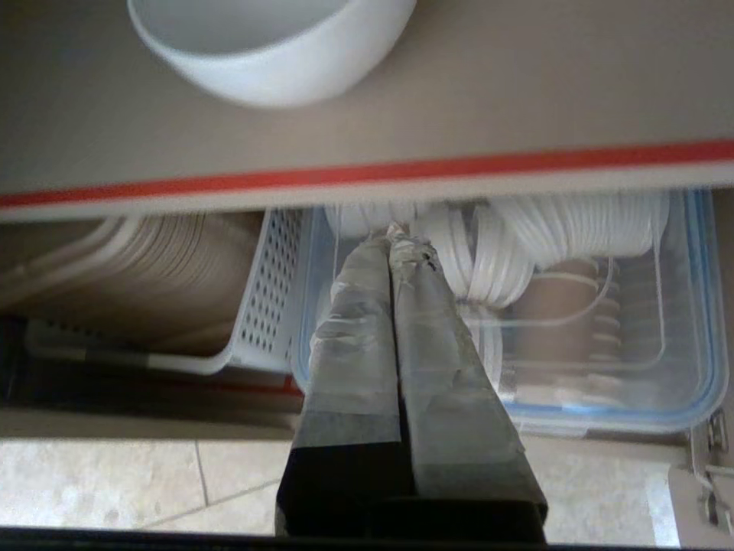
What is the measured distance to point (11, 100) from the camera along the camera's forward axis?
0.927ft

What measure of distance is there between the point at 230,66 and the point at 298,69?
0.024 meters

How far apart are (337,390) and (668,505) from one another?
24.91 inches

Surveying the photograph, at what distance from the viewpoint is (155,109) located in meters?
0.252

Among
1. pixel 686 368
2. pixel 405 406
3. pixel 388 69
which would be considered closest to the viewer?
pixel 405 406

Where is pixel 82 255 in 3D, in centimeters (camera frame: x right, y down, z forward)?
(-21.2, -1.5, 35.7)

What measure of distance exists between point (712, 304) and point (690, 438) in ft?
0.533

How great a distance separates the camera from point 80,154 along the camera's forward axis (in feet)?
0.832

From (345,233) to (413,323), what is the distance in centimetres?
36.7

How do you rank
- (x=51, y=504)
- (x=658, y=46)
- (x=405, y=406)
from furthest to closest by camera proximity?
1. (x=51, y=504)
2. (x=658, y=46)
3. (x=405, y=406)

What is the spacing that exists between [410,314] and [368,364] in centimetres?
1.5

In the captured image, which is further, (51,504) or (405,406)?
(51,504)

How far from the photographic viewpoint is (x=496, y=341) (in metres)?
0.388

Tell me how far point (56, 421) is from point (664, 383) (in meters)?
0.374

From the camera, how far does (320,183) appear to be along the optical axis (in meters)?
0.206

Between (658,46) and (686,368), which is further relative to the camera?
(686,368)

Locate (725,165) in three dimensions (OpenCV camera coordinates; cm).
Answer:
(12.0, -3.7, 16.9)

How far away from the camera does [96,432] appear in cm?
29.6

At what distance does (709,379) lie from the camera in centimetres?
31.7

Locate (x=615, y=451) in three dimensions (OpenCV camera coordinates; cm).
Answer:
(25.2, 17.8, 50.4)

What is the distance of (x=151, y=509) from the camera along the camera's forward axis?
722 millimetres

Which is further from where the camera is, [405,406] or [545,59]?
[545,59]

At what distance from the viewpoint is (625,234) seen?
1.329 feet
